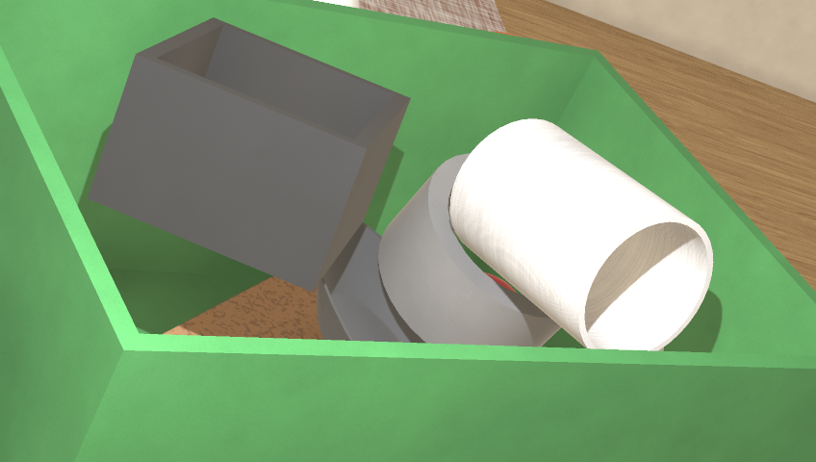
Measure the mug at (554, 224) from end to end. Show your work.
Physical size ≈ 12.5 cm
Endpoints: (465, 162), (690, 319)
Apparent size = √((690 - 465)² + (319 - 162)²) = 274 px
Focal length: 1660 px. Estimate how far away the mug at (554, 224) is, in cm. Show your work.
Distance from the camera = focal length × physical size / apparent size = 1660 × 12.5 / 274 = 75.7 cm
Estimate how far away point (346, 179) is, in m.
0.656
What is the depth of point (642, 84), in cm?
348.2
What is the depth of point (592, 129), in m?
0.907
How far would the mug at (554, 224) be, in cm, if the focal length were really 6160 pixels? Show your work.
Distance from the camera = focal length × physical size / apparent size = 6160 × 12.5 / 274 = 281.0 cm
